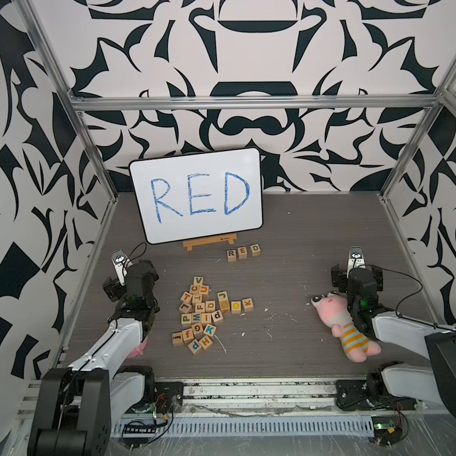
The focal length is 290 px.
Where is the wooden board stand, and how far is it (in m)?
(189, 244), 1.002 m
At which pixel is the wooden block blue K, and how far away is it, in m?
(209, 330), 0.841 m
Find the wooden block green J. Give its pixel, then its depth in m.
(222, 296), 0.906 m
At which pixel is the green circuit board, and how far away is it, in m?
(384, 426), 0.723 m
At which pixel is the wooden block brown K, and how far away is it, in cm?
(248, 304), 89.2 cm
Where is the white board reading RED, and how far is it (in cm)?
(190, 197), 95.3 cm
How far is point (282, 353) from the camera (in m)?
0.829
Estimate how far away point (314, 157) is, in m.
1.148
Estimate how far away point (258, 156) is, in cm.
93.8
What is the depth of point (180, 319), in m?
0.863
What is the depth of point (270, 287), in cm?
96.1
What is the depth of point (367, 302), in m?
0.711
